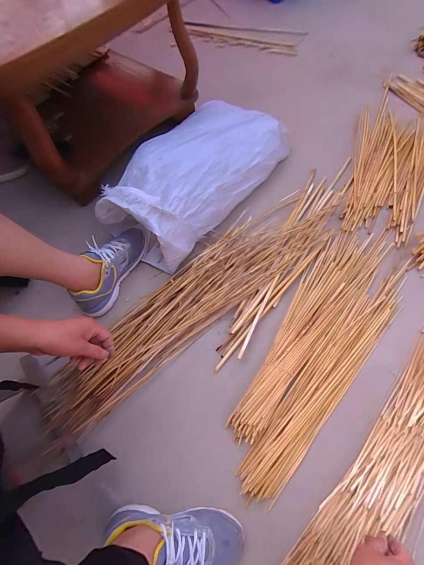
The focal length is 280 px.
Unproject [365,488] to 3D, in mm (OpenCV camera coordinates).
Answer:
(286, 382, 501)

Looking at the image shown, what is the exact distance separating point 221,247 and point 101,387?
1.394 ft

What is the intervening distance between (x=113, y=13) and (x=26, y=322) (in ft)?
1.933

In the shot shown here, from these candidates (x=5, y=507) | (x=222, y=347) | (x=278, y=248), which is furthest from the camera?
(x=278, y=248)

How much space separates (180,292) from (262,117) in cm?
54.0

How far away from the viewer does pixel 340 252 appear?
2.312 feet

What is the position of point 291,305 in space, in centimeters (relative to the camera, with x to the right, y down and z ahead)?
(19.5, 5.6, 67.3)

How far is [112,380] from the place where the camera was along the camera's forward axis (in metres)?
0.631

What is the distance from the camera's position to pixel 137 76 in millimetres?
1003

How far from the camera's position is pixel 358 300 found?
0.654m

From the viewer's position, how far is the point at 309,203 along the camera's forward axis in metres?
0.767

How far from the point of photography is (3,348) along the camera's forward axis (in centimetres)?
40.6

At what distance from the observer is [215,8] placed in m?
1.211

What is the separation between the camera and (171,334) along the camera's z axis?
646mm

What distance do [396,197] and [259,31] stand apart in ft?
2.819

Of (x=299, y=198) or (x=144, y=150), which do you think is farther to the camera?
(x=299, y=198)

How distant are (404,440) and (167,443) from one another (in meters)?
0.488

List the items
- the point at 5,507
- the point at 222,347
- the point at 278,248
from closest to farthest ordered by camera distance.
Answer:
the point at 5,507
the point at 222,347
the point at 278,248

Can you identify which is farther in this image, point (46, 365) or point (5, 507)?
point (46, 365)

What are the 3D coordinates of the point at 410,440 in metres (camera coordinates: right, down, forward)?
(0.386, 0.307, 0.521)

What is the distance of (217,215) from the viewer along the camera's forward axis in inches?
28.55

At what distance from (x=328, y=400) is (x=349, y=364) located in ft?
0.306

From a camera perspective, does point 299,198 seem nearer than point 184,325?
No
